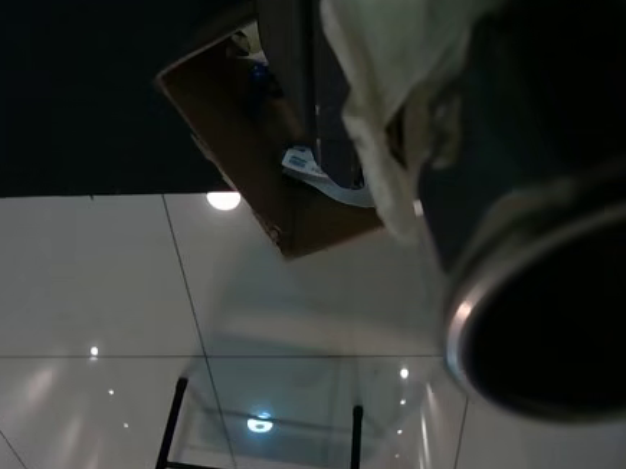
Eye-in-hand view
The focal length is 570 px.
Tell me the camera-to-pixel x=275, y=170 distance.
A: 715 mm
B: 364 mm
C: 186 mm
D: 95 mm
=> A
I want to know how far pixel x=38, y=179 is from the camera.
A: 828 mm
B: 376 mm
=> A
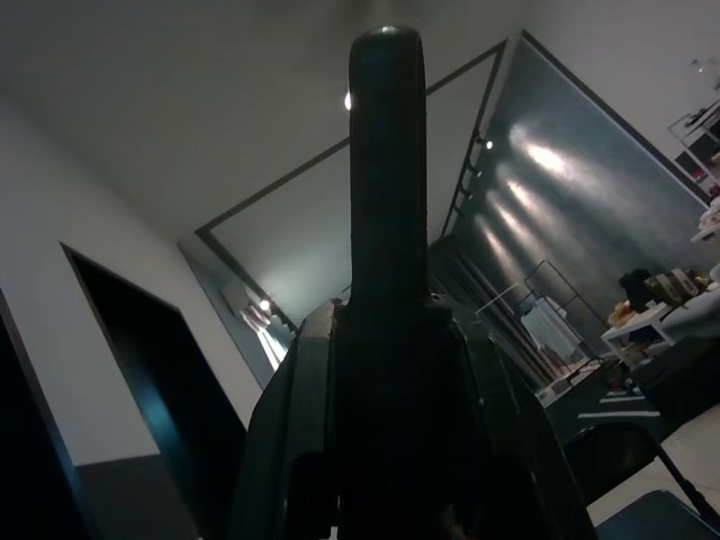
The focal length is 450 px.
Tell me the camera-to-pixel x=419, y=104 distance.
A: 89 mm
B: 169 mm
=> A
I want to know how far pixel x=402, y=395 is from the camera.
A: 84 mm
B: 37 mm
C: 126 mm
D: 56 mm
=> A
